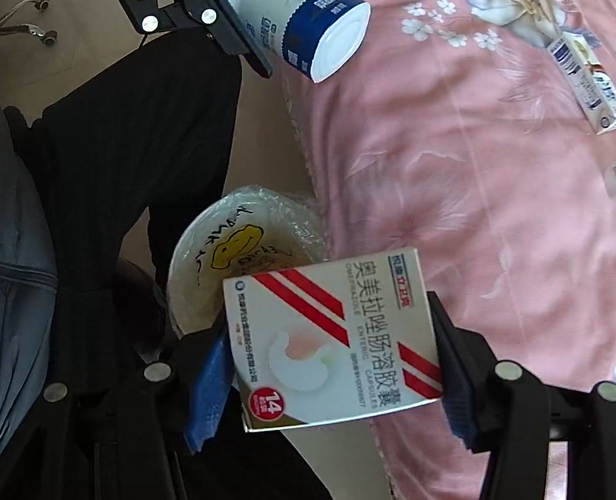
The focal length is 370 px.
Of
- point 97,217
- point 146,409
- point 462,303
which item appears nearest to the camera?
point 146,409

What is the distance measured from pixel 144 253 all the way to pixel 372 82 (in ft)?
2.308

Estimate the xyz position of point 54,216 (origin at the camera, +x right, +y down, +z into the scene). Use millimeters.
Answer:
(-258, -27, 304)

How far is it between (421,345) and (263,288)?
0.045 m

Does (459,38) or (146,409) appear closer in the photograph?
(146,409)

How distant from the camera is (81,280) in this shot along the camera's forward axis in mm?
313

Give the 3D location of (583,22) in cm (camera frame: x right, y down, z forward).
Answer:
(40.6, -32.7, 34.3)

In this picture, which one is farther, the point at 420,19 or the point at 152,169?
the point at 152,169

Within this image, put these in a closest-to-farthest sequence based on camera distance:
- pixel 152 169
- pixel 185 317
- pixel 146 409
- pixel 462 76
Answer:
1. pixel 146 409
2. pixel 462 76
3. pixel 152 169
4. pixel 185 317

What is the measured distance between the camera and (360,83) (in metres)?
0.302

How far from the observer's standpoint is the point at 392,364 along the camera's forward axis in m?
0.091

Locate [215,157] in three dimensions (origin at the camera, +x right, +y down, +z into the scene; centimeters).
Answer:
(-13.6, -13.3, 50.8)

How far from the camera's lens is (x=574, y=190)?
0.853ft

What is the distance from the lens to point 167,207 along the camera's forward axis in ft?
1.757

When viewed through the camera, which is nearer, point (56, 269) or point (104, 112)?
point (56, 269)

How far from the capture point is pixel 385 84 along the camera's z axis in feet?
0.961

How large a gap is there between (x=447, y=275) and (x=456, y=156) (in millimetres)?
94

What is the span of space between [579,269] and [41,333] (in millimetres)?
454

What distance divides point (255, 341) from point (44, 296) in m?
0.269

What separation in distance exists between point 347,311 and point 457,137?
9.02 inches

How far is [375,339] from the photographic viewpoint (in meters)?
0.093

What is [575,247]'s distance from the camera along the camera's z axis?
245 mm

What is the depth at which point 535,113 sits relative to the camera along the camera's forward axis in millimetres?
281
